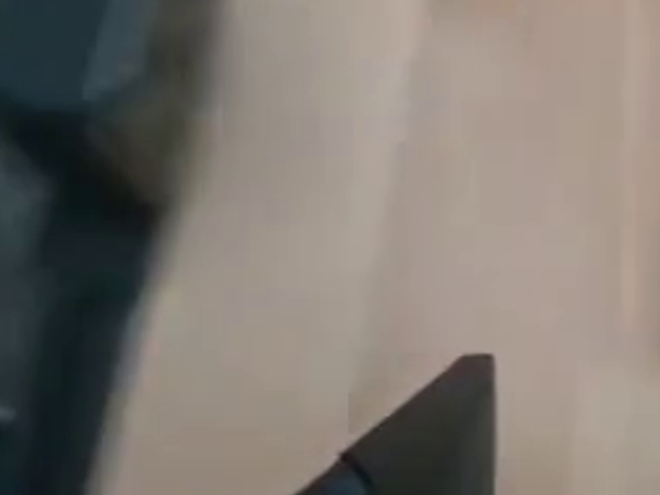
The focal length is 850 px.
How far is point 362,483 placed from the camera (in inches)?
2.77

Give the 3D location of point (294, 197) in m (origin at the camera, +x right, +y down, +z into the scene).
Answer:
(-0.007, -0.011, 0.191)

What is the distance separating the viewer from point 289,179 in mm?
192

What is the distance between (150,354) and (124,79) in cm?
6.3

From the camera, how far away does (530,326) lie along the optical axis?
185 mm

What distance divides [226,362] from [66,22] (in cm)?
7.4

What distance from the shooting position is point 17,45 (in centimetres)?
14.2

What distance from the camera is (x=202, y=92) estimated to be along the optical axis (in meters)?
0.195

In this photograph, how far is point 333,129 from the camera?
19.4cm

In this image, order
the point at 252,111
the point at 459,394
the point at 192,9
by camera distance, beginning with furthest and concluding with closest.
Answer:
the point at 252,111 → the point at 192,9 → the point at 459,394

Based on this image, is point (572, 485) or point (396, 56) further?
point (396, 56)

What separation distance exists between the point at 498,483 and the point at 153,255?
8.7cm

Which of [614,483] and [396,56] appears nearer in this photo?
[614,483]

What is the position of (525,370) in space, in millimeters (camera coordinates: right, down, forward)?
(43, 27, 183)

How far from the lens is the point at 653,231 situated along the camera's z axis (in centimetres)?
18.9

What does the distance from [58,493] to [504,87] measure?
0.126 m

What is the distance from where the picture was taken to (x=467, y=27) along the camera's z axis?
20.0 centimetres

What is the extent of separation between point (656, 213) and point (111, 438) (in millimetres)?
127

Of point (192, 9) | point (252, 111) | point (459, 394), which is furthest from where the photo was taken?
point (252, 111)

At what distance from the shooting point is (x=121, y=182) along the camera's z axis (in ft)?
0.546

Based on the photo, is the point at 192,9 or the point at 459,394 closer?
the point at 459,394

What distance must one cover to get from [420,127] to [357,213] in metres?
0.025

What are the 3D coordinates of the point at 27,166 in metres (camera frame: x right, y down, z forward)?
(-0.053, -0.015, 0.168)
